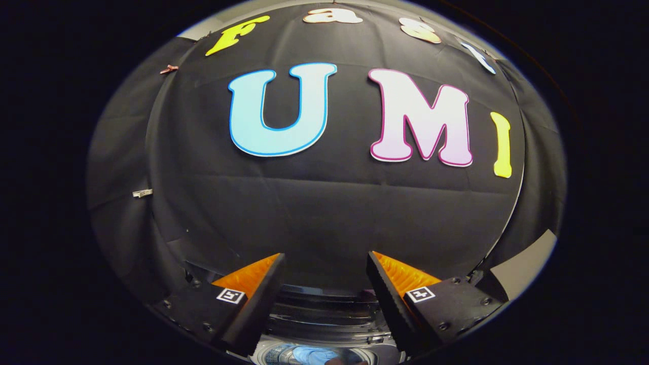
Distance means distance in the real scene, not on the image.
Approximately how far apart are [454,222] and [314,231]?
0.48 m

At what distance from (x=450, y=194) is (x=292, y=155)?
498 millimetres

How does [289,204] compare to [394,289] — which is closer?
[394,289]

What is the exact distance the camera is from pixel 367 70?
13.65 inches

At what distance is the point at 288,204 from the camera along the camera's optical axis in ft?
1.54

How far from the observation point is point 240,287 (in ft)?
0.26

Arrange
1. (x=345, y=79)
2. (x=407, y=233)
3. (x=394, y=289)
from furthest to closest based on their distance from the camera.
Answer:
(x=407, y=233), (x=345, y=79), (x=394, y=289)

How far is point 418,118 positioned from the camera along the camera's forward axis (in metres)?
0.38

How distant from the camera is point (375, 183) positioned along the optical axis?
0.44 meters

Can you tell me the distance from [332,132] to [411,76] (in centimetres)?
33.3

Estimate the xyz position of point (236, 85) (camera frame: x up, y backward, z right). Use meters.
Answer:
(0.385, -0.368, -0.301)

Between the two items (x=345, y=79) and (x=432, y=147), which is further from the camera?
(x=432, y=147)

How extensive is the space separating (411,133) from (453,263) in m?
0.65

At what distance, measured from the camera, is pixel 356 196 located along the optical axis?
0.45m

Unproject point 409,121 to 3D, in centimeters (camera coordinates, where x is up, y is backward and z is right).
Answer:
(21.3, -38.1, 22.1)

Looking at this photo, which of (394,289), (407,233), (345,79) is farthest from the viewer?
(407,233)

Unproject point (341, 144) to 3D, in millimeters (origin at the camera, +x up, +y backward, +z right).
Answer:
(134, -415, 32)

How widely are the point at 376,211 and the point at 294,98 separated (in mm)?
430

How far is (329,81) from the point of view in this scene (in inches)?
14.40

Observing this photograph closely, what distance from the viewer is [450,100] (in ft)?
1.13

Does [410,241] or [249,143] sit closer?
[249,143]

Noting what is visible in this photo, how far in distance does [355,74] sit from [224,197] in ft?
1.95

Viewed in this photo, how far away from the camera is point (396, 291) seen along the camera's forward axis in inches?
3.12
